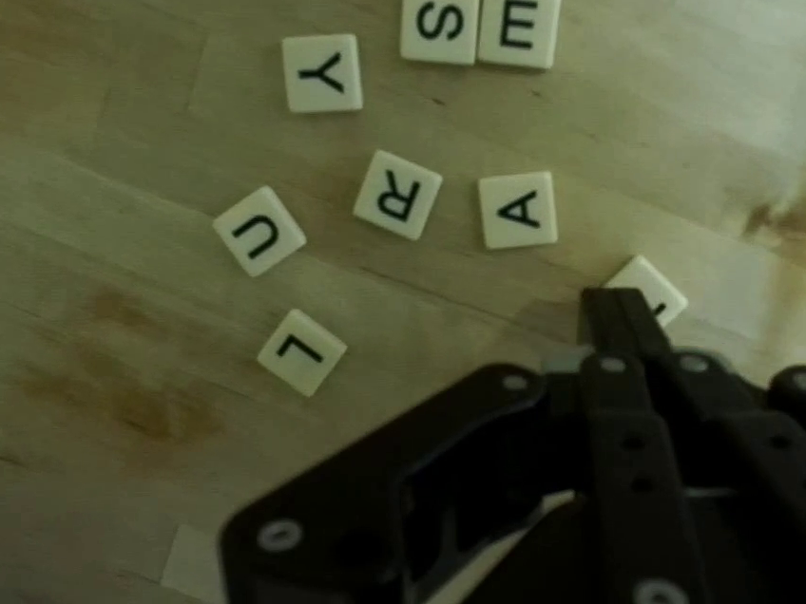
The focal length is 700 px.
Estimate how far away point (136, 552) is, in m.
0.214
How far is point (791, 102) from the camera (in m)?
0.173
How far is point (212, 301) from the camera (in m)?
0.194
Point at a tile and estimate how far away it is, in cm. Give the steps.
Position in the image: (259, 230)
Endpoints: (239, 202), (280, 260)
Size in the image = √((280 - 239)² + (260 - 202)²) = 71 px
True size ≈ 1.9 cm
Depth = focal length × true size / size in the image = 700 × 1.9 / 71 = 18.7 cm
